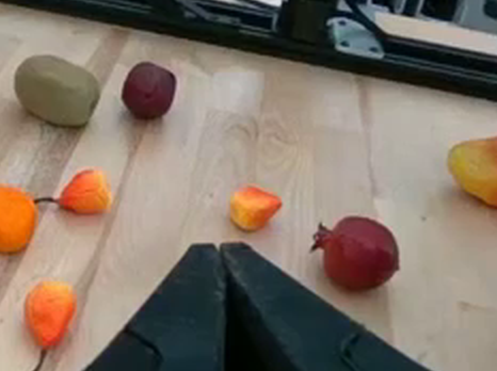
**Which direction, right or left, is a sideways-moving arm going if it passes over the red fruit at <355, 244> before the brown-green oval fruit at <56, 88>?**
left

**Would choosing the red fruit at <355, 244> be an error if the request was for whichever of the red fruit at <355, 244> and the brown-green oval fruit at <56, 88> is further right in the image?**
no

**Ranked by vertical place in the image, with rank 1 nearest the top edge, which of the brown-green oval fruit at <56, 88> or the red fruit at <355, 244> has the lower-numbered rank?**
the brown-green oval fruit

